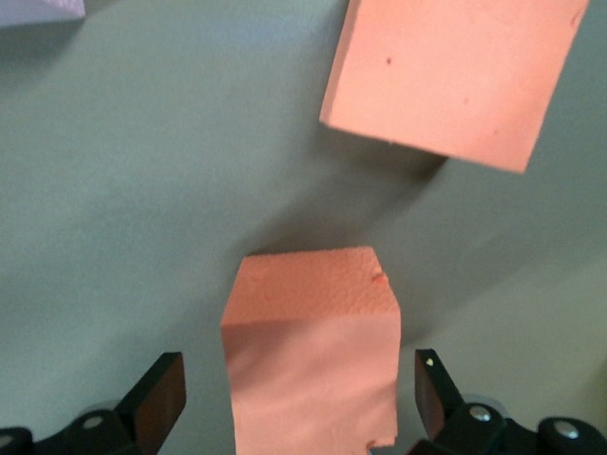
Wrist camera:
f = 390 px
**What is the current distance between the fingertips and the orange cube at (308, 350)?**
3.8 centimeters

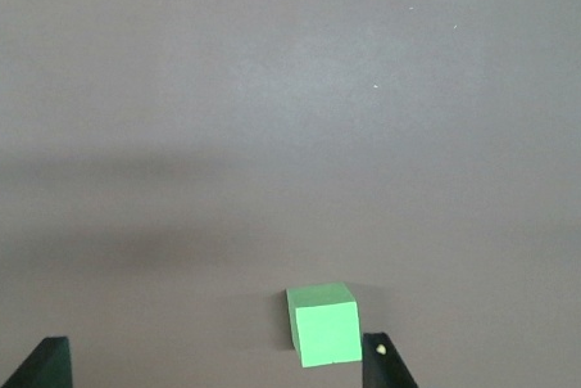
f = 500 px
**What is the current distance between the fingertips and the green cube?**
33.6 centimeters

